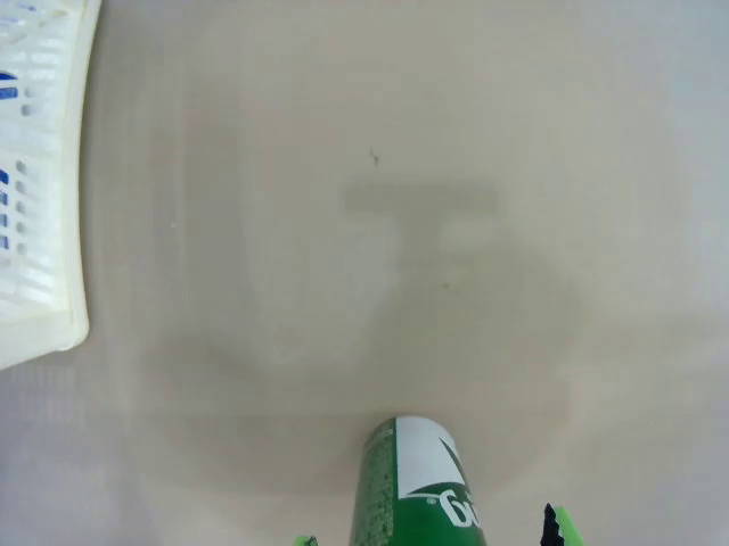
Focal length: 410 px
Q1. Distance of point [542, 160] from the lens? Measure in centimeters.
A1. Roughly 20.4 centimeters from the viewpoint.

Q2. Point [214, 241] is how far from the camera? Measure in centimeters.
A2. Around 21.0 centimeters.

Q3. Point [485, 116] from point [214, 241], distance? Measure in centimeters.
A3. Estimated: 15.6 centimeters.

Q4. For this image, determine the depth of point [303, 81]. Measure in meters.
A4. 0.182 meters from the camera.

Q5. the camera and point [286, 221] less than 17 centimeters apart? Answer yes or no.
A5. No.

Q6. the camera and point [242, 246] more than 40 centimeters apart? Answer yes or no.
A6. No.

